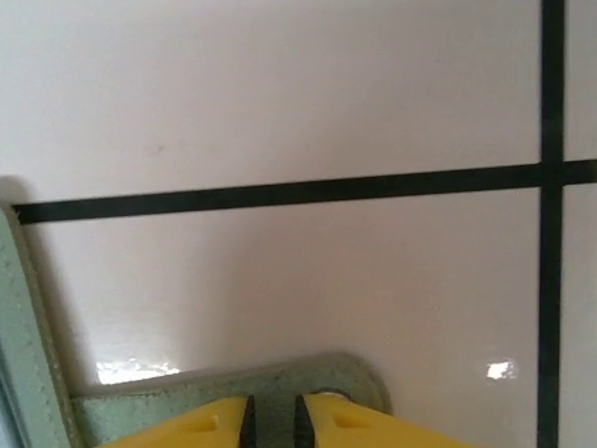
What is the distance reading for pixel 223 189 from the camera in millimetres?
90

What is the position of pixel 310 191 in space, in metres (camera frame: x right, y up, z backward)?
(0.002, 0.006, -0.090)

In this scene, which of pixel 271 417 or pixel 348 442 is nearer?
pixel 348 442

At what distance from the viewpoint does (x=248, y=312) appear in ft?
0.310

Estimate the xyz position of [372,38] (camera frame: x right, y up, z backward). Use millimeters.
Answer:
(12, 30, -85)

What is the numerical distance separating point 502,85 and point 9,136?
0.280ft

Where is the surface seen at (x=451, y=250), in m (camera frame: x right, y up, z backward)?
(0.026, -0.005, -0.091)

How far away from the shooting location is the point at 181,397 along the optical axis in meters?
0.098

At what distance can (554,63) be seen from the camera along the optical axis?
0.084 m

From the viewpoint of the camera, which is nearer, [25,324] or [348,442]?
[348,442]

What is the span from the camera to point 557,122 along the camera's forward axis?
8.6 centimetres

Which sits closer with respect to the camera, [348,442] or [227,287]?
[348,442]

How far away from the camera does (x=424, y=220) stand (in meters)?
0.090

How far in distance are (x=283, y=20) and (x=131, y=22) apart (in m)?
0.026

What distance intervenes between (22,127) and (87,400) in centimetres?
5.3

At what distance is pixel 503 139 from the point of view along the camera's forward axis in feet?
0.285

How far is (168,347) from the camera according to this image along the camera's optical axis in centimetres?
9.6

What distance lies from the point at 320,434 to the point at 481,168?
5.0cm

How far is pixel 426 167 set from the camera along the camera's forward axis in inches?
3.47

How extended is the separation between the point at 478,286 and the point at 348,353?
0.084ft

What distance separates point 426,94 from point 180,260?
0.168 ft
